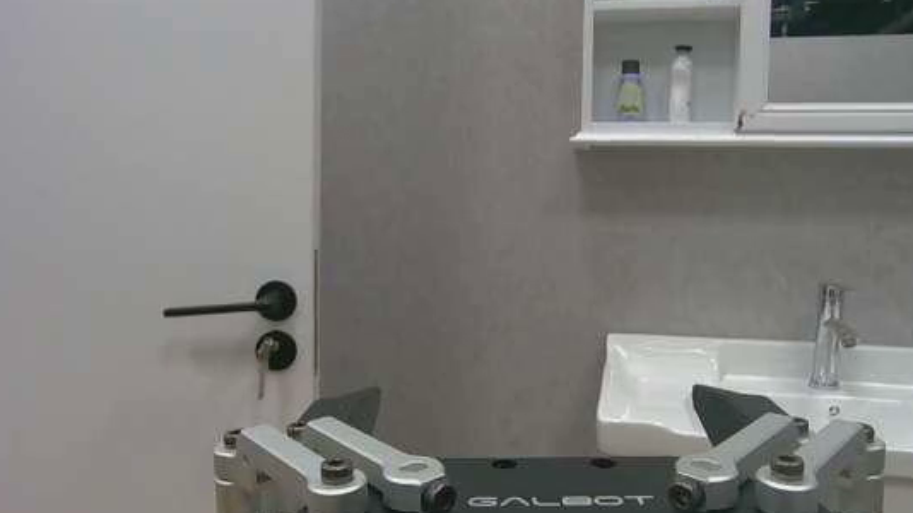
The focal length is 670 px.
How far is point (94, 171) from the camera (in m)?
0.512
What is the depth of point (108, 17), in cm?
49.5
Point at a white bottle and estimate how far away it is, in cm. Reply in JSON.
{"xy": [681, 77], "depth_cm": 56.6}
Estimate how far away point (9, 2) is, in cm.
41.6
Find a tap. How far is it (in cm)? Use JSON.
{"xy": [836, 334], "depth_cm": 52.8}
